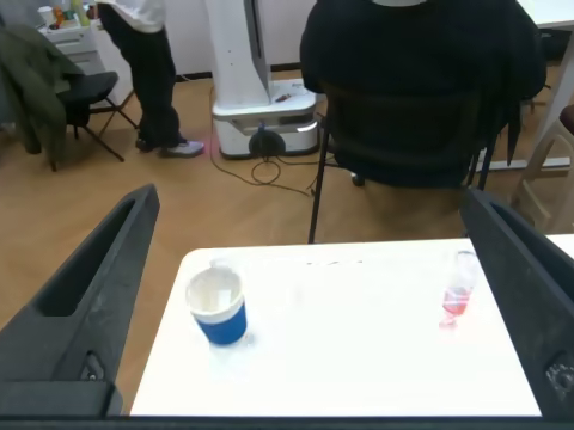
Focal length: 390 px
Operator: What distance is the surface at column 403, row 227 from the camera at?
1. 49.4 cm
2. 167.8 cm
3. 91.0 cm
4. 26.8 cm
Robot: 2. 167.8 cm
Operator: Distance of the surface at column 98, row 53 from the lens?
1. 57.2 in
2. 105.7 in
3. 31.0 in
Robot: 2. 105.7 in
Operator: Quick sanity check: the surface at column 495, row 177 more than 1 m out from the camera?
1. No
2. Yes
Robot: 2. Yes
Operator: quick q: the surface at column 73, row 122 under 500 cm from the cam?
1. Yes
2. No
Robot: 1. Yes
